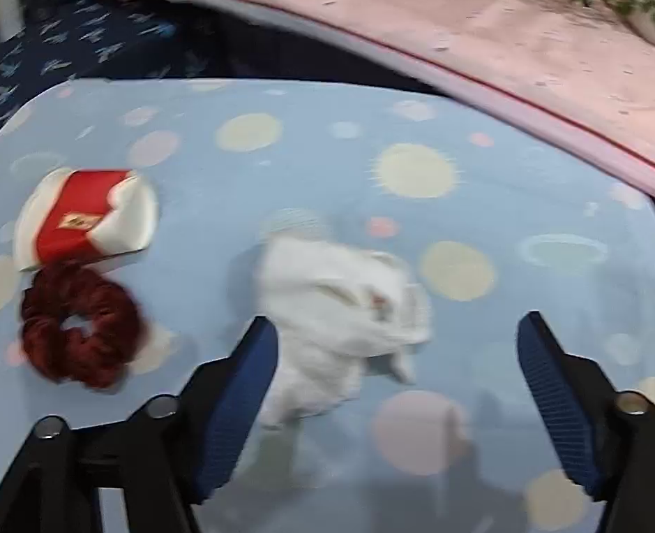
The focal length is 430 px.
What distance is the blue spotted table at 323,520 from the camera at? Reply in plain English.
The estimated depth of the blue spotted table at 323,520 from the camera is 6.9 in.

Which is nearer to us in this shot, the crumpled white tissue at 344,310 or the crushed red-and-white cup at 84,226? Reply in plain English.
Of the crushed red-and-white cup at 84,226 and the crumpled white tissue at 344,310, the one nearer the lens is the crumpled white tissue.

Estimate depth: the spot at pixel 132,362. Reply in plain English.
The spot at pixel 132,362 sits 8.6 in from the camera.

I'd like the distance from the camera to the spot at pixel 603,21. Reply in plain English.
From the lens, the spot at pixel 603,21 is about 20.1 in away.

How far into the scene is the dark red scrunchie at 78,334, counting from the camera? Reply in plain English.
The depth of the dark red scrunchie at 78,334 is 8.1 in.

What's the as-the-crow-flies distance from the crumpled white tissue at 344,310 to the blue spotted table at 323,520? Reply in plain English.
Taking depth into account, the crumpled white tissue at 344,310 and the blue spotted table at 323,520 are 4.0 in apart.

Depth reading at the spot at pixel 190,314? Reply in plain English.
The spot at pixel 190,314 lies at roughly 9.4 in from the camera.

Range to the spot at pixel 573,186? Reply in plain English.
The spot at pixel 573,186 appears at a camera distance of 12.1 in.

